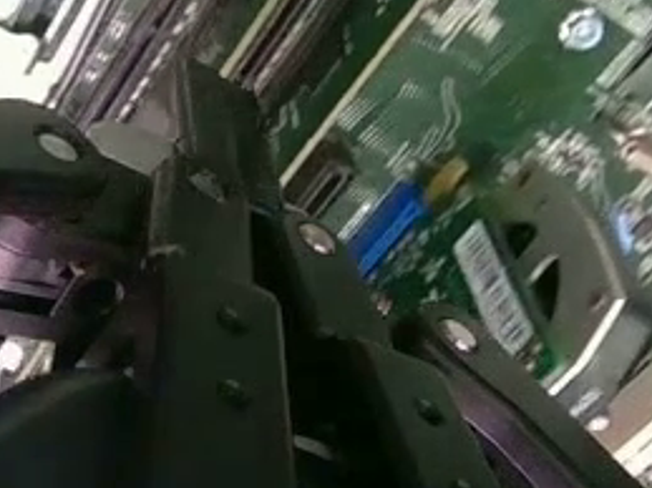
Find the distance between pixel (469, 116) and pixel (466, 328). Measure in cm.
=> Approximately 9.1 centimeters.
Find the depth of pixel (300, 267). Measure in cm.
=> About 12.7 centimeters from the camera.
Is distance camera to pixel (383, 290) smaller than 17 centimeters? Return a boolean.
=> false
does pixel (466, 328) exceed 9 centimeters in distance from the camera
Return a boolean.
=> true
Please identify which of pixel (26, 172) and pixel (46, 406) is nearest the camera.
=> Pixel (46, 406) is closer to the camera.
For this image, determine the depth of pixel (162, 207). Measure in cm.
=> I'd say 12.1 centimeters.
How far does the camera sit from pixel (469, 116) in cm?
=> It's roughly 21.7 centimeters from the lens.
